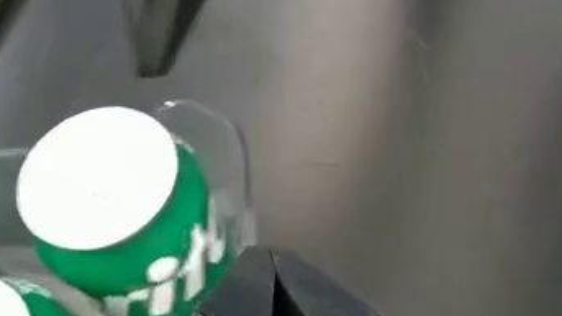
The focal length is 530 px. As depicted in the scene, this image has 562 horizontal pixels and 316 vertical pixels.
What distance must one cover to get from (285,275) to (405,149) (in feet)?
0.791

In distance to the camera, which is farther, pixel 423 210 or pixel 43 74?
pixel 43 74

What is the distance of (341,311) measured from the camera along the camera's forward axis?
0.075 meters

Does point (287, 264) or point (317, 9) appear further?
point (317, 9)

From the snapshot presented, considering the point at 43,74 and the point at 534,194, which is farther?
the point at 43,74

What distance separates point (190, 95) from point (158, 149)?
0.198 metres

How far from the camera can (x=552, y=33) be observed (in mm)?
356

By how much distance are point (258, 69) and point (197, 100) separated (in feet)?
0.153

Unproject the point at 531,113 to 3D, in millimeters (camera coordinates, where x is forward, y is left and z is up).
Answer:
(323, -143, 25)

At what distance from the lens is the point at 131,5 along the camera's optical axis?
7.32 inches

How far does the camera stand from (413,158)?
31.4 centimetres

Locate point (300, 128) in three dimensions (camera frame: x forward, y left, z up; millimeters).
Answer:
(333, -11, 18)

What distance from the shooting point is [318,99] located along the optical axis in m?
0.345

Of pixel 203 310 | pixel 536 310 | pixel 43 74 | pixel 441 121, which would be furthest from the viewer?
pixel 43 74

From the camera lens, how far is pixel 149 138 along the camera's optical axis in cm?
16.8

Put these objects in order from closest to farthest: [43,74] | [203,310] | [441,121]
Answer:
1. [203,310]
2. [441,121]
3. [43,74]

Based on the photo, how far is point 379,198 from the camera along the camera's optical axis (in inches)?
11.84

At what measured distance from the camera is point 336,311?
7.5cm

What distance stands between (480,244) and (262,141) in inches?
5.30

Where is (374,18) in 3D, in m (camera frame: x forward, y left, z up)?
(0.380, -0.063, 0.096)

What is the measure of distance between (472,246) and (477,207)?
2.4 cm

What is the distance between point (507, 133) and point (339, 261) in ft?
0.405

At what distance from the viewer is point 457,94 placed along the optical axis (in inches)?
13.26
